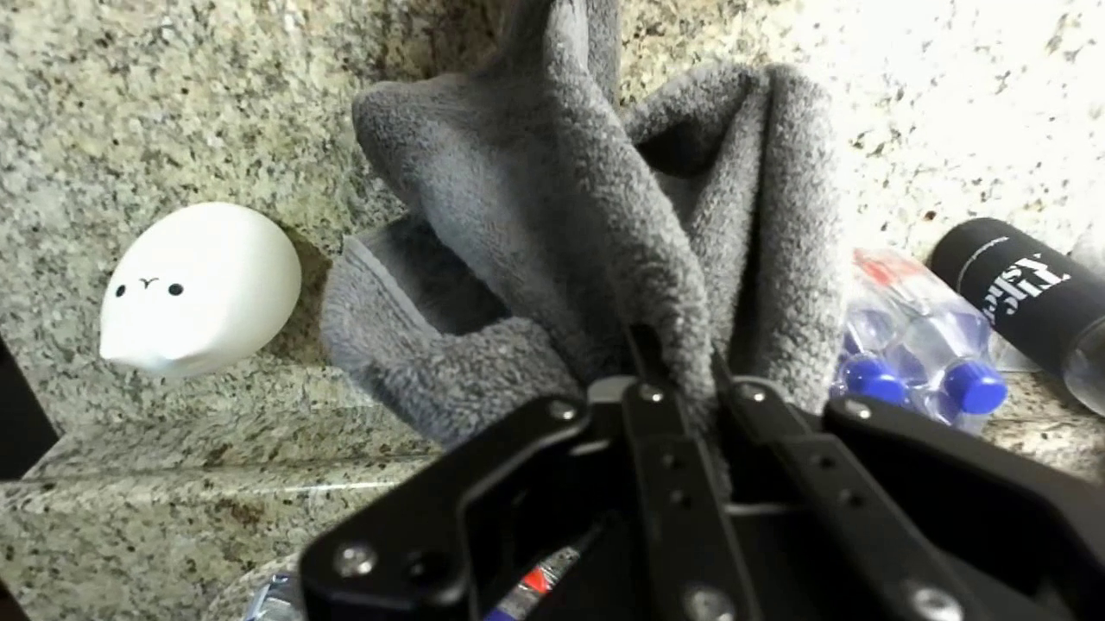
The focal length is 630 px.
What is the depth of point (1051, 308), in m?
0.427
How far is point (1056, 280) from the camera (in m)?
0.436
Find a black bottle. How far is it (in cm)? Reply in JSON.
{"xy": [1027, 285], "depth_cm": 45.0}
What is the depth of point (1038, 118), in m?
0.497
